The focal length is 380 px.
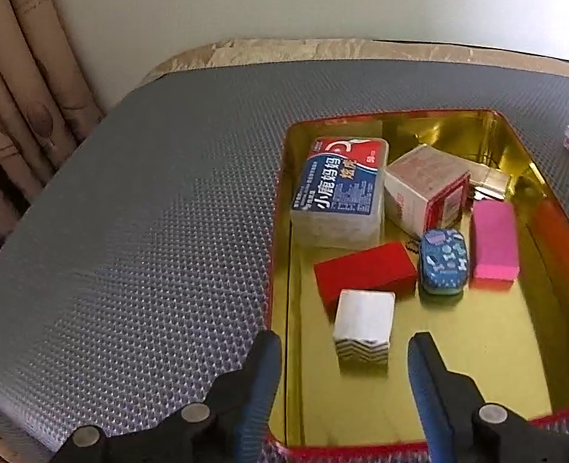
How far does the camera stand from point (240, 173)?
33.3 cm

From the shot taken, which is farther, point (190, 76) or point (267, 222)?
point (190, 76)

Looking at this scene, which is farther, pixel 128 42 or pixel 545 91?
pixel 128 42

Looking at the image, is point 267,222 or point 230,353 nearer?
point 230,353

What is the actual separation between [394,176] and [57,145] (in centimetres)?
71.2

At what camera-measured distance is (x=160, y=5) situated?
540mm

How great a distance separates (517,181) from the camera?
0.771 feet

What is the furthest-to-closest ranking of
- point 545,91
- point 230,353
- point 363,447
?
point 545,91
point 230,353
point 363,447

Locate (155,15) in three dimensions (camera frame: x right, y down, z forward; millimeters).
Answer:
(-239, -372, 559)

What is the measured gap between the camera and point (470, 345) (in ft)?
0.63

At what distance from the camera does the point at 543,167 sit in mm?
271

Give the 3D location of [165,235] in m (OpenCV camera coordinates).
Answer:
(-0.097, 0.003, 0.297)

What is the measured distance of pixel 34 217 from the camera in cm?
36.6

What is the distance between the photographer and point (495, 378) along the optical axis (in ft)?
0.57

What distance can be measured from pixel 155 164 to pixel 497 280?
331mm

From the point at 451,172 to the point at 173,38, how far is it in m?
0.57

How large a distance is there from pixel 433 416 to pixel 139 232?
0.28m

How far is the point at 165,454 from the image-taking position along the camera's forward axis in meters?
0.07

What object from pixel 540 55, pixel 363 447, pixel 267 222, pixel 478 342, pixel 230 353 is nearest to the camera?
pixel 363 447

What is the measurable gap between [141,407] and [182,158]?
0.796 ft

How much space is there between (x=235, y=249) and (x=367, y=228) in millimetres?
97

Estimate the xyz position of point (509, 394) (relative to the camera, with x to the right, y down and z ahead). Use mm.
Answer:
(119, 90, 166)

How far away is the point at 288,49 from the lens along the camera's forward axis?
502 mm
